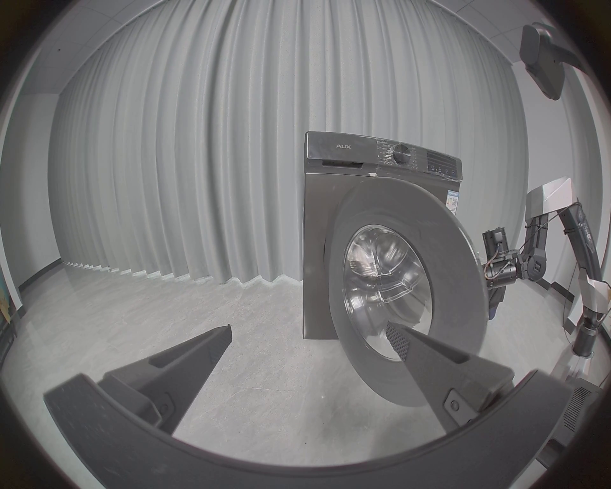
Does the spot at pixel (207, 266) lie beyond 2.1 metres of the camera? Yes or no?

no

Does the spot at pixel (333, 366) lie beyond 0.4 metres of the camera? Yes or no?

yes

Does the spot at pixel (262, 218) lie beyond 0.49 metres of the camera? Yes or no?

yes

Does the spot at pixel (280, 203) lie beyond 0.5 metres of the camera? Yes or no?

yes

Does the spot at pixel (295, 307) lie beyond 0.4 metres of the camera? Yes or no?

yes

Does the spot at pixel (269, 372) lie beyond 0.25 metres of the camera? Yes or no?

yes

